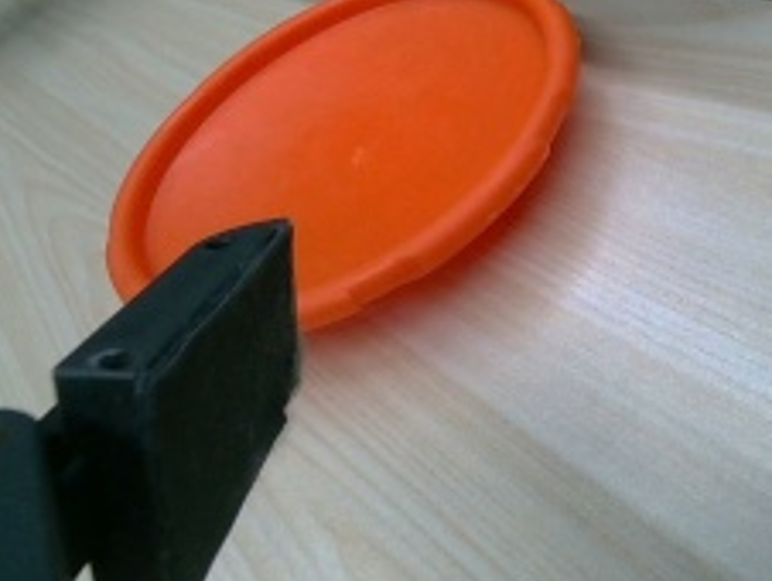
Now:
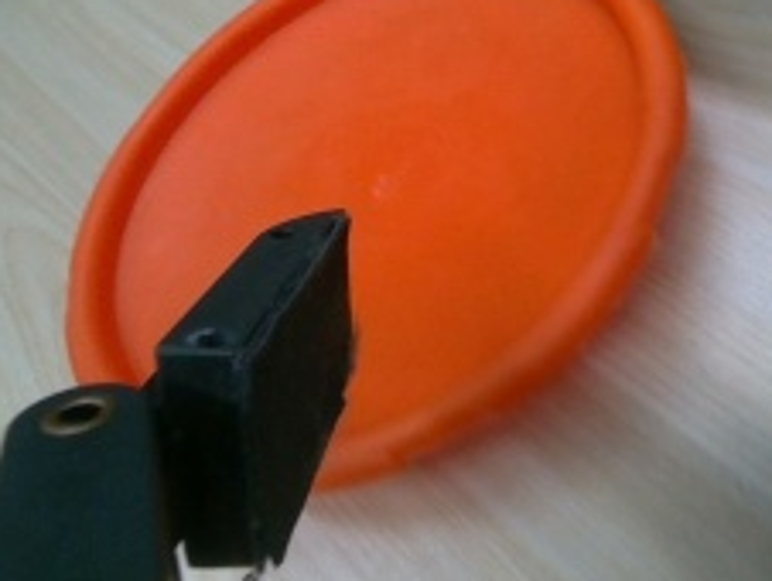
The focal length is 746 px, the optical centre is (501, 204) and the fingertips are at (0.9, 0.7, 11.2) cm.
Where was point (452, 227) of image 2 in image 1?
[410, 176]
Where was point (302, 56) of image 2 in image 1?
[301, 71]
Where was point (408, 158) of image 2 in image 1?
[380, 135]
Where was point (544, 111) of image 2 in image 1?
[483, 92]
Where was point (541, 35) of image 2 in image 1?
[484, 43]
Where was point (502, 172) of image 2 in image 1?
[450, 136]
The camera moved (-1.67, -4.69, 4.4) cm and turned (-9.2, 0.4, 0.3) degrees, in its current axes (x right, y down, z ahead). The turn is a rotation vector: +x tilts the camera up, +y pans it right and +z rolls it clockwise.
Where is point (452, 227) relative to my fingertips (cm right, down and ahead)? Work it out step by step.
Match in image 1: (410, 176)
Lens distortion: small
With the camera's turn undone = (410, 176) rotated by (9.2, -0.4, -0.3) degrees = (402, 55)
Shift in y = 55 - 227 = -172 px
Pixels from centre = 55 - 204 = -149 px
Depth = (focal length · move down - pixels from centre · move ahead) / shift = (746 · (-4.69) - (-149) · 4.4) / (-172) = (-3498.74 - (-655.6)) / (-172) = -2843.14 / (-172) = 16.5 cm
Right of the camera = (x - centre x) · depth / focal length = (452 - 501) · 16.5 / 746 = -1.1 cm
Down from the camera = (y - centre y) · depth / focal length = (227 - 204) · 16.5 / 746 = 0.5 cm
From the fingertips = (right, down, depth) - fingertips = (-1.1, 0.5, 16.5) - (0.9, 0.7, 11.2) = (-2.0, -0.2, 5.3) cm
If I closed now, would that point be between the fingertips? no
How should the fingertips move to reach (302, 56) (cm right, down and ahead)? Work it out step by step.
Match in image 1: (301, 71)
Lens distortion: small
With the camera's turn undone = (301, 71) rotated by (9.2, -0.4, -0.3) degrees = (286, -57)
Shift in y = -57 - 56 = -113 px
Pixels from centre = -57 - 204 = -261 px
Depth = (focal length · move down - pixels from centre · move ahead) / shift = (746 · (-4.69) - (-261) · 4.4) / (-113) = (-3498.74 - (-1148.4)) / (-113) = -2350.34 / (-113) = 20.8 cm
Right of the camera = (x - centre x) · depth / focal length = (302 - 501) · 20.8 / 746 = -5.5 cm
Down from the camera = (y - centre y) · depth / focal length = (56 - 204) · 20.8 / 746 = -4.1 cm
From the fingertips = (right, down, depth) - fingertips = (-5.5, -4.1, 20.8) - (0.9, 0.7, 11.2) = (-6.4, -4.8, 9.6) cm
If I closed now, would that point be between the fingertips? no
